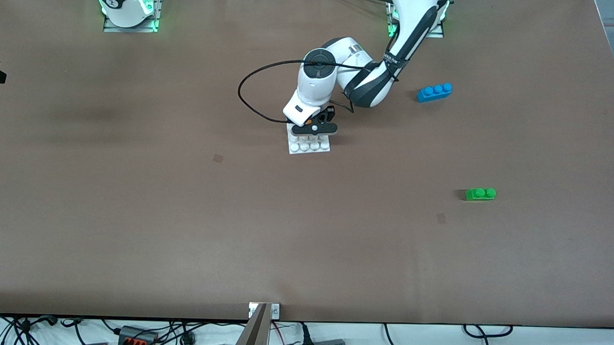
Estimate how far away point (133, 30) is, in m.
1.27
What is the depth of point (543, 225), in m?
1.04
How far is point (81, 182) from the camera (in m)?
1.08
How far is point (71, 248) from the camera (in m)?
1.02
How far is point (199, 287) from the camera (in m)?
0.98
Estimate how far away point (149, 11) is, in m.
1.29
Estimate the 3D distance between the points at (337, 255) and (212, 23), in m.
0.90
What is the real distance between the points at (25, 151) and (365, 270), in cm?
110.9
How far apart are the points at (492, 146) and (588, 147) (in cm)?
30.5
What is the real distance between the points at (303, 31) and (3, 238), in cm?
115.4
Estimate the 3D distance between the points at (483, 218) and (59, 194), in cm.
128.2
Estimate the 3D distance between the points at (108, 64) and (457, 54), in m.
1.22
